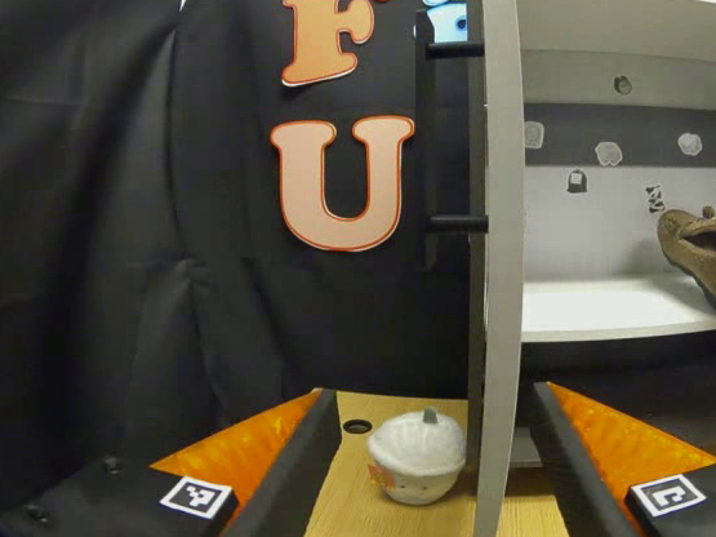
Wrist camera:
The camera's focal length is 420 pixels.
Guess how far the spot at (555, 149) is from the lens.
1: 195 mm
2: 286 mm
3: 418 mm
4: 612 mm
4
Tell me the distance from the camera to the spot at (266, 266).
1: 1022 mm
2: 472 mm
1
Could you estimate how far the spot at (557, 12) is from the camera?
1: 609 mm
2: 266 mm
3: 403 mm
4: 921 mm
3
Compute the norm of the vector from the spot at (266, 266) to the spot at (582, 133).
1: 788 mm
2: 1358 mm
3: 457 mm
4: 2340 mm
1
Estimate depth: the spot at (294, 49).
1: 3100 mm
2: 858 mm
3: 5893 mm
4: 1631 mm
2
